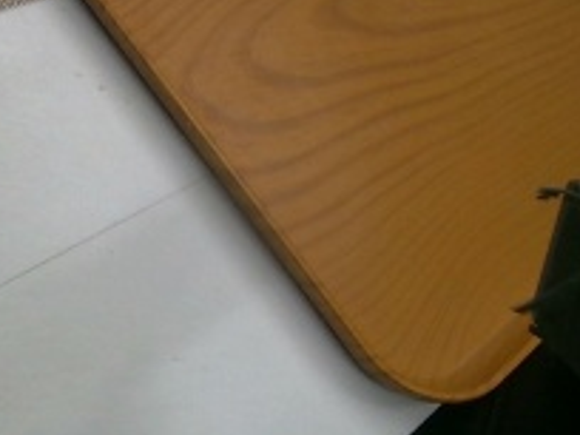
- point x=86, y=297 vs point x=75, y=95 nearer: Point x=86, y=297
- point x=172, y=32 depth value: 9.2 inches
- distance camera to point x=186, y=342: 7.2 inches
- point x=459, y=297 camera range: 9.0 inches
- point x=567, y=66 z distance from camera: 12.6 inches
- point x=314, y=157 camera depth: 9.1 inches
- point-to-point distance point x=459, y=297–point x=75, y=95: 6.0 inches
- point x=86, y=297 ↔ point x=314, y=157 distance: 3.9 inches
